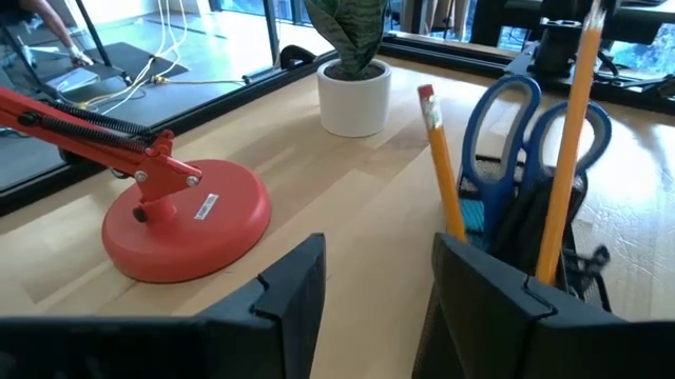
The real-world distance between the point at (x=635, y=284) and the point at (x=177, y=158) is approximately 485 mm.
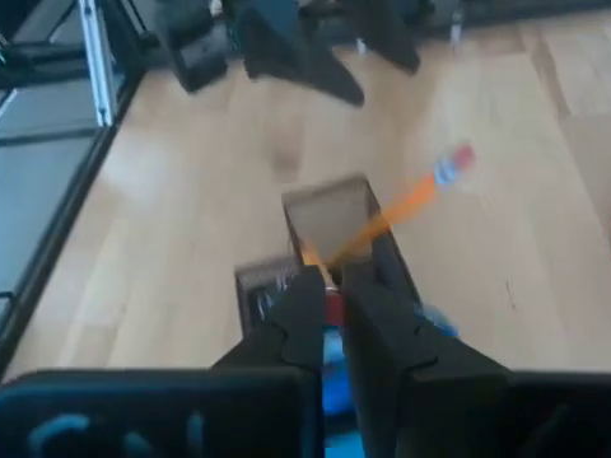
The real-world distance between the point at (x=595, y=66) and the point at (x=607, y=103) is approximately 60 mm.
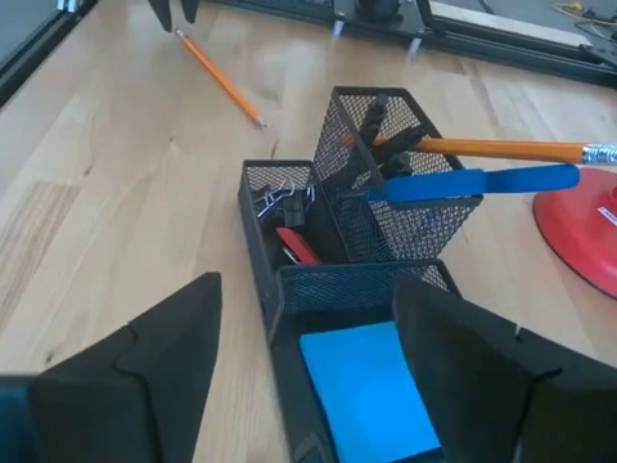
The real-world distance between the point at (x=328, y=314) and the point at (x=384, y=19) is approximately 477 mm.
